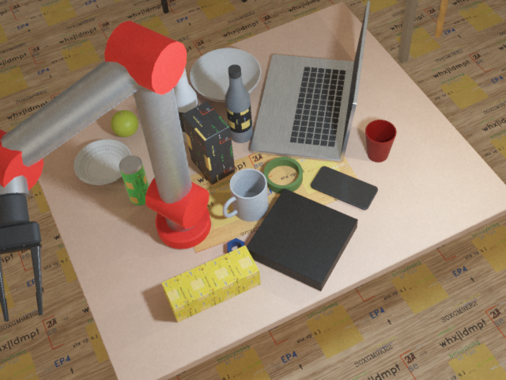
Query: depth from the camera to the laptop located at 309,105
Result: It's 1.85 m away.
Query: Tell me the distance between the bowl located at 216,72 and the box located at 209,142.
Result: Roughly 0.40 m.
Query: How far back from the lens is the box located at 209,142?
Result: Close to 1.61 m.
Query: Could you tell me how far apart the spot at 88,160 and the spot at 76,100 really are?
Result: Somewhere around 0.57 m.
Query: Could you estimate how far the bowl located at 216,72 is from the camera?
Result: 1.94 m.
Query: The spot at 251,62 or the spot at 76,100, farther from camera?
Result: My answer is the spot at 251,62.
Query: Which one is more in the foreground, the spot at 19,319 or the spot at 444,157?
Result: It looks like the spot at 444,157 is nearer.
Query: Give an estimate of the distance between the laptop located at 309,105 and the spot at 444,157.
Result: That's roughly 0.36 m.
